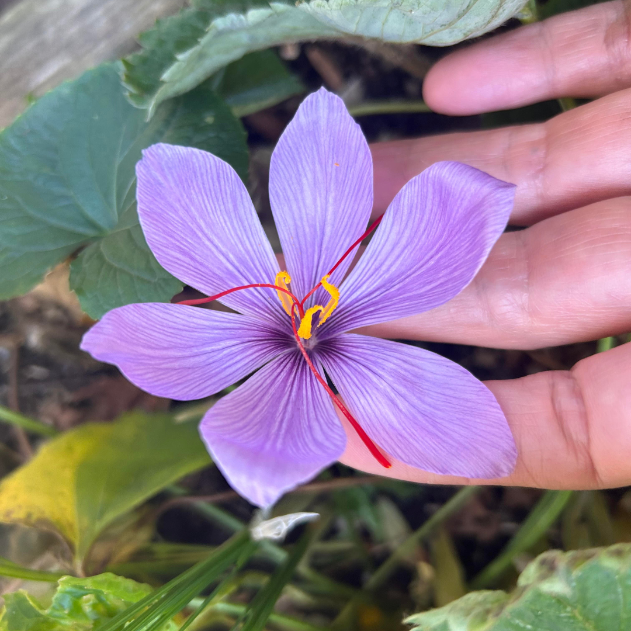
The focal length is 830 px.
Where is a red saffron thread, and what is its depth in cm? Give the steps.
Position in the image: (300, 345)
Opposite edges: (268, 283), (385, 468)
Apparent size = √((385 − 268)² + (468 − 283)²) = 219 px
True size ≈ 2.9 cm
Depth = focal length × true size / apparent size = 830 × 2.9 / 219 = 11.0 cm
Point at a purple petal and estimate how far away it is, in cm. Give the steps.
Position in the image: (321, 189)
Opposite edges: (321, 298), (326, 92)
Apparent size = √((326 − 321)² + (298 − 92)²) = 206 px
True size ≈ 2.8 cm
Depth = focal length × true size / apparent size = 830 × 2.8 / 206 = 11.3 cm
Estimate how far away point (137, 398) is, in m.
0.160
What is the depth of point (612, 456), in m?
0.112
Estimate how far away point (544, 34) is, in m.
0.130
